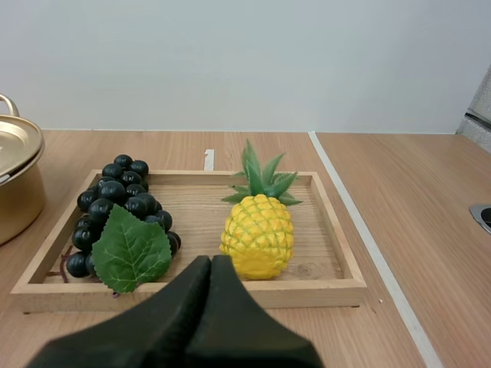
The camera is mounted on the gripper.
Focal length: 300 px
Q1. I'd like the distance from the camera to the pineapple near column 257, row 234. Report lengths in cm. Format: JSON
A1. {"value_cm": 21.8}

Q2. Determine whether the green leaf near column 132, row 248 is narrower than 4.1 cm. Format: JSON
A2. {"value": false}

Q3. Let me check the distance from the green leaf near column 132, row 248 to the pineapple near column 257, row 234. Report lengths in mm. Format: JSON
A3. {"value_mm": 91}

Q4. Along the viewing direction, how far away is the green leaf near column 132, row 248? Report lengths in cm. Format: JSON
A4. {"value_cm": 21.5}

